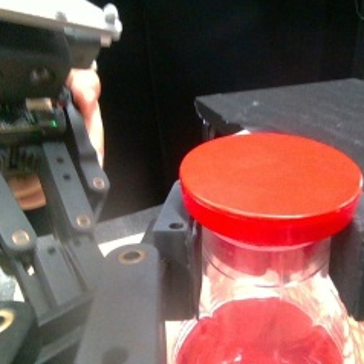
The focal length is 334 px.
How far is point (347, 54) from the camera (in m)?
1.494
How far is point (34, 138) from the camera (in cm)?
15.1
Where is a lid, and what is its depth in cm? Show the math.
Position in the image: (271, 184)
Edge pixels: (182, 188), (361, 188)
Size in the image = 361 - 182 = 179 px
Actual size ≈ 4.0 cm
Depth = focal length · actual size / size in the image = 334 · 4.0 / 179 = 7.5 cm
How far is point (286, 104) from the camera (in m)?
0.298
